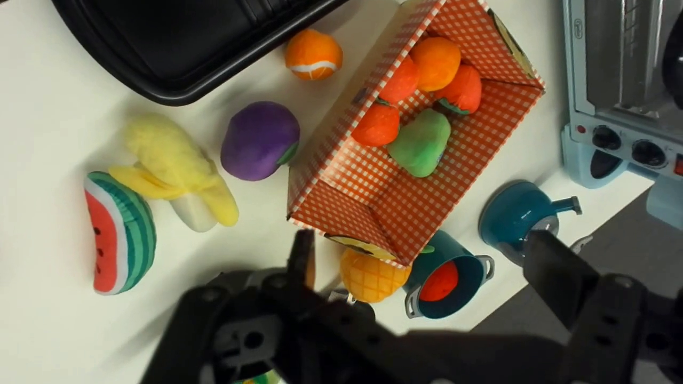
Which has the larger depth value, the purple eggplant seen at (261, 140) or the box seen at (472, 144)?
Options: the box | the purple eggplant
the box
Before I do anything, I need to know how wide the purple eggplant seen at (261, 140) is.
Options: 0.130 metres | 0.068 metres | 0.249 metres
0.068 metres
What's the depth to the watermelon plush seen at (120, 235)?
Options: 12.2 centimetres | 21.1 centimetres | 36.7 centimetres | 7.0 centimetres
36.7 centimetres
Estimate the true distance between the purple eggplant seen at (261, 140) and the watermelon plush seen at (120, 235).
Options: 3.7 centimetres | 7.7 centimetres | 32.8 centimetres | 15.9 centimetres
15.9 centimetres
